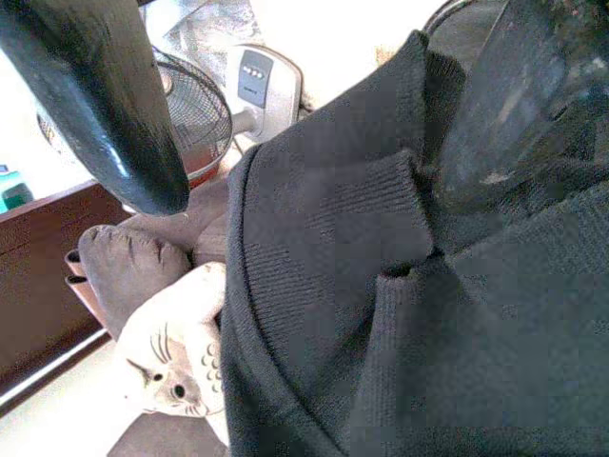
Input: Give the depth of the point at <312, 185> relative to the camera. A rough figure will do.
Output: Roughly 11 centimetres
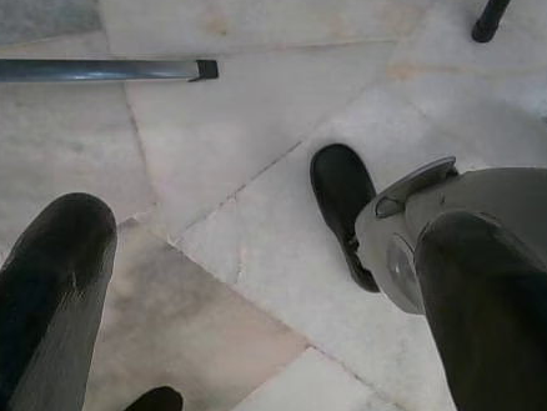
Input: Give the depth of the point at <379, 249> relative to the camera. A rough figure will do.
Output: Roughly 33 centimetres
